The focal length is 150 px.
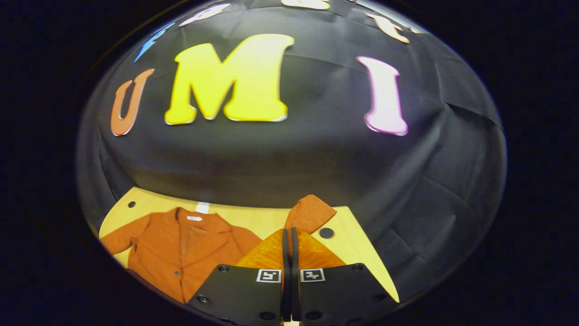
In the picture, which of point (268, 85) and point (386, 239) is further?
point (386, 239)

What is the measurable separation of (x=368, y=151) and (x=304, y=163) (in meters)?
0.212

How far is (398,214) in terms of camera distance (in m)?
0.543

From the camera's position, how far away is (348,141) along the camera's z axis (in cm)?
38.1

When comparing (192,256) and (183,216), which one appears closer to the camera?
(192,256)

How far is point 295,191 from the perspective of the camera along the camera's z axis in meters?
0.480

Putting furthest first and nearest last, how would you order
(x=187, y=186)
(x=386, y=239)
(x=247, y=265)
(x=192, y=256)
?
(x=386, y=239)
(x=187, y=186)
(x=192, y=256)
(x=247, y=265)

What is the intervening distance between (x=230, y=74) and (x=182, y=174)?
0.382 meters

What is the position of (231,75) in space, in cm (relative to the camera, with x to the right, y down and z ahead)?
(-14.8, -26.0, 27.1)

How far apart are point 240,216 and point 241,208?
48 millimetres

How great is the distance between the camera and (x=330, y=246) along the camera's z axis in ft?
1.229

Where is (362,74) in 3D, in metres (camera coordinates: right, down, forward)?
(0.206, -0.301, 0.294)

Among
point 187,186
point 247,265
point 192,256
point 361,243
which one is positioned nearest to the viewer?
point 247,265

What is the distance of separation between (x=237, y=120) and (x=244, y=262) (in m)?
0.339

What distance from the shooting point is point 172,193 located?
0.465 meters

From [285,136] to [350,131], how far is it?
17.9 cm

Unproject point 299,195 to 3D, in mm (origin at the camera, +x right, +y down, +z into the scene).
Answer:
(30, 115, 497)

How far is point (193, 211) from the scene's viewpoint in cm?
45.2

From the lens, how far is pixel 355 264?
0.061 m

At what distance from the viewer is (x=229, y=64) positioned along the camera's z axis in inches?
10.07

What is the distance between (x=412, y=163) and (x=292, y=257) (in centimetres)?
61.9

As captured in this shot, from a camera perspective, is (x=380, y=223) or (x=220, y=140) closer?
(x=220, y=140)

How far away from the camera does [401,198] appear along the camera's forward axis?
515 mm
